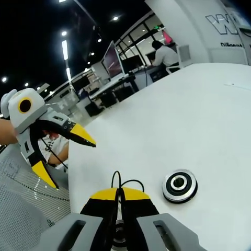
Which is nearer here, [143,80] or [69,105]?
[143,80]

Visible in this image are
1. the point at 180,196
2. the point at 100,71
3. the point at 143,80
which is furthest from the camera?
the point at 100,71

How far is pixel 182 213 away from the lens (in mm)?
83

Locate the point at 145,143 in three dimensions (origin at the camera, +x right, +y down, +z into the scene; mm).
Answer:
(41, 35, 222)

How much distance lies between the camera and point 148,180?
0.15 metres

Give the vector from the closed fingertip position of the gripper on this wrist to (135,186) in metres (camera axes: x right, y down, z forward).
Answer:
(0.019, 0.020, 0.025)

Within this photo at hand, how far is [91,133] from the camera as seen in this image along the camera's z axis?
407 mm

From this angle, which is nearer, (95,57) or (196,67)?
(196,67)

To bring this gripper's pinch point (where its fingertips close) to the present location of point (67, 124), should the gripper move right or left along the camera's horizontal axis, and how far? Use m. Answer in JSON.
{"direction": "left", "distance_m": 0.095}

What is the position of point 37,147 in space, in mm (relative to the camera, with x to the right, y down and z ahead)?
(-152, 35, 146)

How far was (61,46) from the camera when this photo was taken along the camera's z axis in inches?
82.27

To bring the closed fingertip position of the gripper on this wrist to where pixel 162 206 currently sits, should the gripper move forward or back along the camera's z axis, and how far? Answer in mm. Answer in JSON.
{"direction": "back", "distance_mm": 19}

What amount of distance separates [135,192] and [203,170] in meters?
0.10

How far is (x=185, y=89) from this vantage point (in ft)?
1.17

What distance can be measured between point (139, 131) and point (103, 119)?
0.812ft

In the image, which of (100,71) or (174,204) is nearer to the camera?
(174,204)

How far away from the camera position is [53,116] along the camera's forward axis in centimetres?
17.4

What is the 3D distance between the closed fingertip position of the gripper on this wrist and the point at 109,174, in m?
0.08

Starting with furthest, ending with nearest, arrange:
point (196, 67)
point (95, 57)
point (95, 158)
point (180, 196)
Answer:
point (95, 57)
point (196, 67)
point (95, 158)
point (180, 196)

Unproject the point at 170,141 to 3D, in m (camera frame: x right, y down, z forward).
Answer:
(0.084, 0.028, 0.194)

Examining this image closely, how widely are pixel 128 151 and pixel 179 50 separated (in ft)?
5.81

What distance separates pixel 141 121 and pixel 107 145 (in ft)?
0.36

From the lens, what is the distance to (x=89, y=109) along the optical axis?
3316 millimetres

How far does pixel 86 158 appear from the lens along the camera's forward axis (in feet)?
0.89

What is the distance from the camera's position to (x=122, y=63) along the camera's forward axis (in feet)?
1.84

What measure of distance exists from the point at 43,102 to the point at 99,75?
15.822 feet

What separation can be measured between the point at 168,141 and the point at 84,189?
0.19 m
